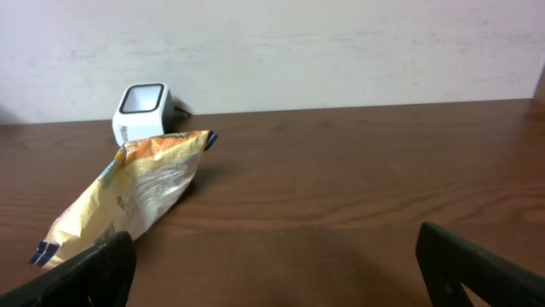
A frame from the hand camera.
Ignoring sideways offset, the small packet at 139,187 is ahead of the fingertips along the gripper's axis by 0.188 m.
Relative to the gripper, the small packet at 139,187 is on the left.
